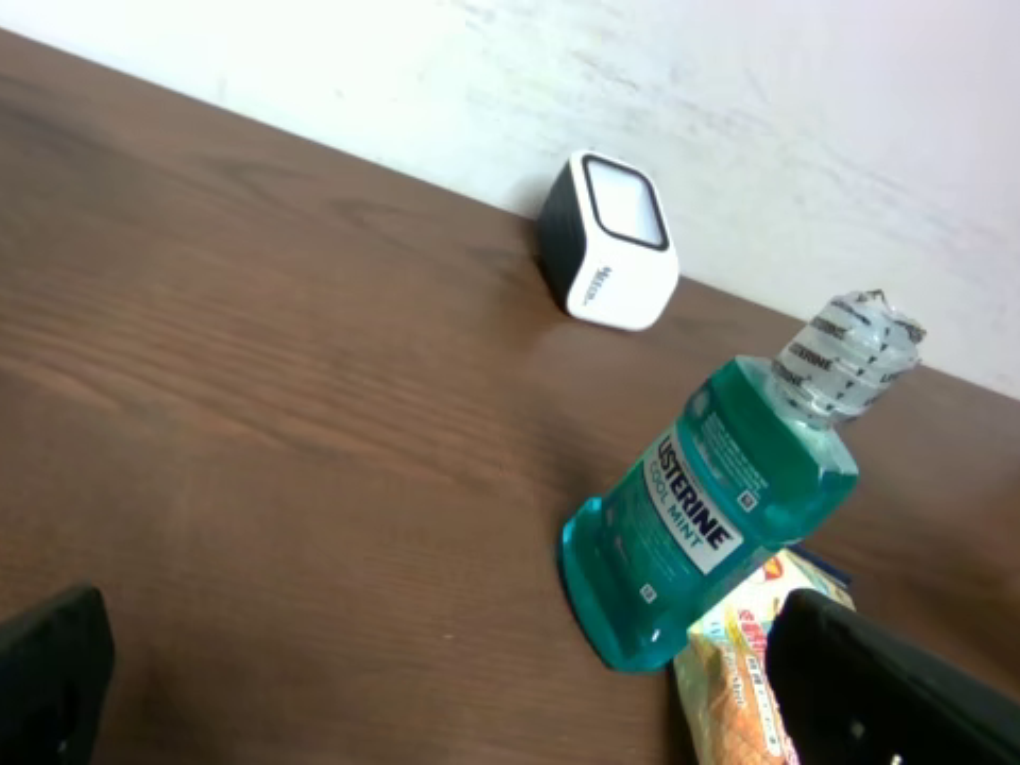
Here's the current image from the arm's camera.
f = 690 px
Check the length of the bottle. Report lengths in cm. Round it. Answer: Around 18 cm.
Along the viewing direction, how far away is the bottle in cm? Round it. Answer: Around 24 cm.
How far should the jaws open to grab the bottle in cm? Round it. Answer: Around 6 cm.
